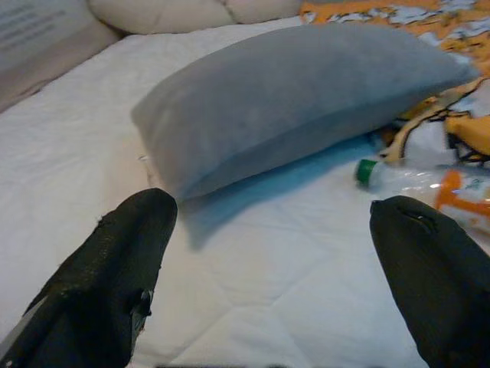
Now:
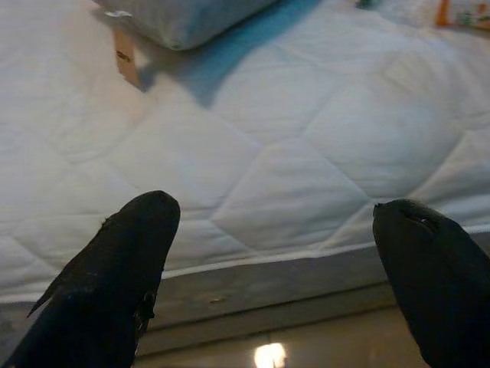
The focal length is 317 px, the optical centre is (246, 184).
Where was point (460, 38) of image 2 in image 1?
hidden
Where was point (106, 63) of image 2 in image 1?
[134, 183]
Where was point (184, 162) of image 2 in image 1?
[158, 300]
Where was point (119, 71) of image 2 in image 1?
hidden
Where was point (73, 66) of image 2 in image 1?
[109, 179]
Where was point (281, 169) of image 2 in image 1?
[243, 335]
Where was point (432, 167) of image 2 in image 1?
out of view
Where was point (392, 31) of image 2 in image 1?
hidden
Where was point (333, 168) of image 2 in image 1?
[296, 350]
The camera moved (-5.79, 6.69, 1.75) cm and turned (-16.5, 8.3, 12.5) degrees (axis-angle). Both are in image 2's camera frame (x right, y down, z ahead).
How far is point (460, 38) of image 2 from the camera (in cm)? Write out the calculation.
Same point in image 1: hidden, so can't triangulate
Depth: about 30.7 cm
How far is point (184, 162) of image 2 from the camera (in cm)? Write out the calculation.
Same point in image 1: (158, 300)
Lens distortion: small
Corrected for the turn = (158, 300) rotated by (16.5, -8.3, -12.5) degrees = (132, 228)
Parallax in y = 228 - 162 = 66 px
Pixels from centre = 228 - 184 = 44 px
Depth = (focal length * move down - pixels from centre * move ahead) / parallax = (317 * 6.69 - 44 * 1.75) / 66 = (2120.73 - 77) / 66 = 2043.73 / 66 = 31.0 cm
